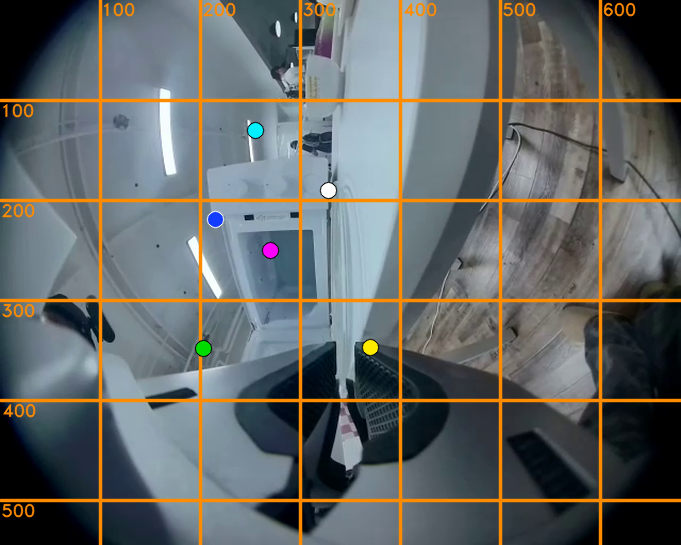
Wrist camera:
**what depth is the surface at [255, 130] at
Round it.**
About 3.3 metres.

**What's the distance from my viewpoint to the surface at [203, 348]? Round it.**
About 2.4 metres.

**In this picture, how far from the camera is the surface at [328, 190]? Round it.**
About 0.3 metres.

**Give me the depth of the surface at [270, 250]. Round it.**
About 0.6 metres.

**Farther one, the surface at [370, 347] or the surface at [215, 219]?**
The surface at [215, 219].

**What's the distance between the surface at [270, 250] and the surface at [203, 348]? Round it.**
About 3.5 metres.

